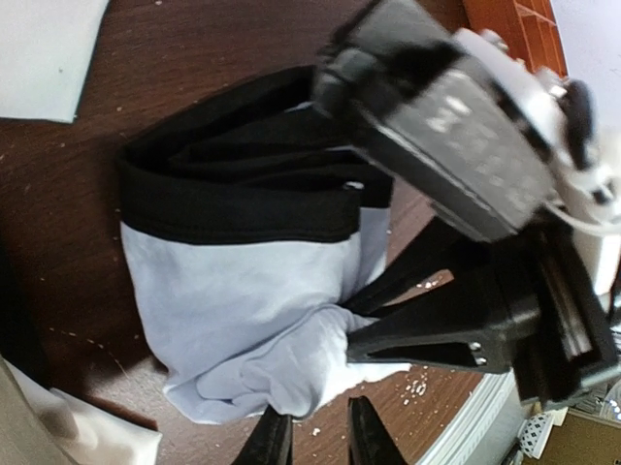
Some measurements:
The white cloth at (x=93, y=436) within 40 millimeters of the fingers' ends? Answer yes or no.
No
